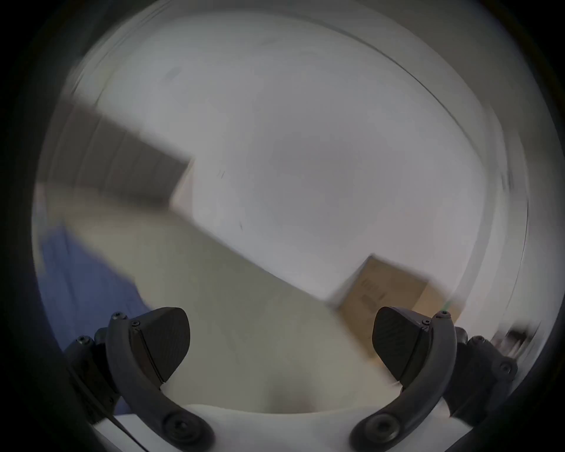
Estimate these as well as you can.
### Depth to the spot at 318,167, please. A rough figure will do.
43 inches

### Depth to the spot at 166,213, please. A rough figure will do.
38 inches

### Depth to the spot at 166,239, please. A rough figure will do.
27 inches

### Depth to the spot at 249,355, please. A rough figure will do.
15 inches

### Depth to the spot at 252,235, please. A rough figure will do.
45 inches

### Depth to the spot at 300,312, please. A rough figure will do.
31 inches

